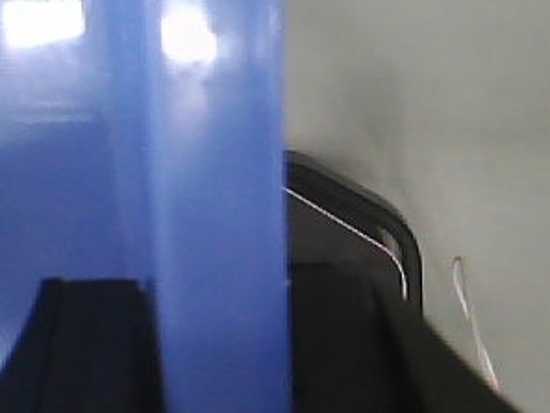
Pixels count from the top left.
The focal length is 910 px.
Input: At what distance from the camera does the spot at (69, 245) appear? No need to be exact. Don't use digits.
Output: one hundred forty-six millimetres
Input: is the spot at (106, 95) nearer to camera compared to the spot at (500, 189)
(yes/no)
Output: yes
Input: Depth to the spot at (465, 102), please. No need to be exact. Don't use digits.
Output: nine hundred eighty-four millimetres
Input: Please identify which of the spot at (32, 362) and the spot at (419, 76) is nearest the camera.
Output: the spot at (32, 362)
